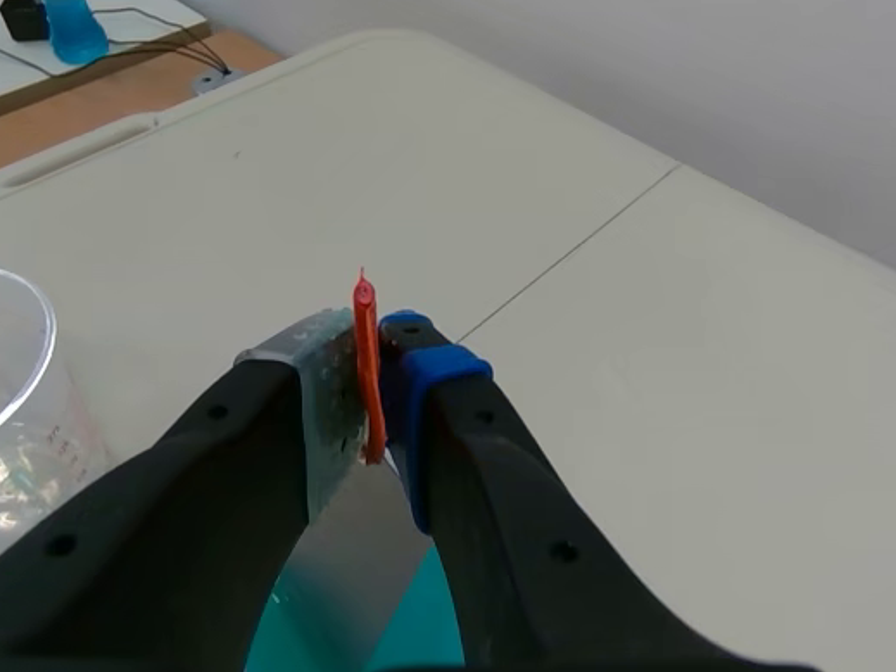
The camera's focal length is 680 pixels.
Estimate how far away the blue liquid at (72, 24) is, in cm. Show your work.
Real size ≈ 5.6 cm
Edge pixels: (51, 32), (93, 18)
Size in pixels = √((93 − 51)² + (32 − 18)²) = 44 px
Depth = focal length × real size ÷ size in pixels = 680 × 5.6 ÷ 44 = 86.5 cm
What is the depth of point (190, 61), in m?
0.90
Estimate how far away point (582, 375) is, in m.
0.33
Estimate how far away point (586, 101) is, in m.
0.63
